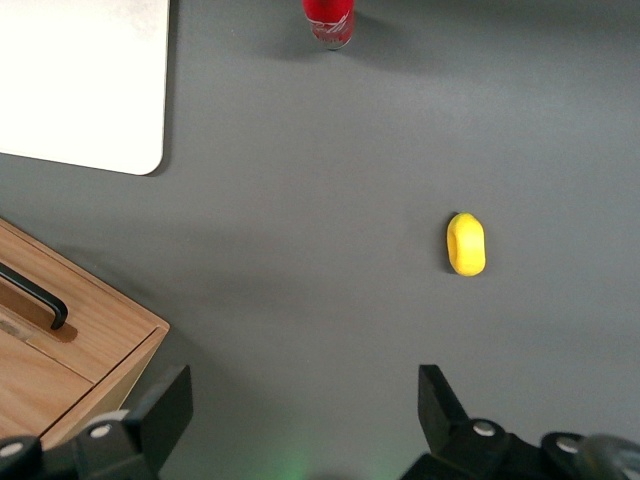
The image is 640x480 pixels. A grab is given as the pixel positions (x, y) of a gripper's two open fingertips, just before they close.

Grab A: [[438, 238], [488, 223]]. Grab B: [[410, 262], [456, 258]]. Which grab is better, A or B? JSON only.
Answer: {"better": "A", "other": "finger_hits_object"}

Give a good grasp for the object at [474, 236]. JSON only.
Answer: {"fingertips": [[441, 245], [486, 240]]}

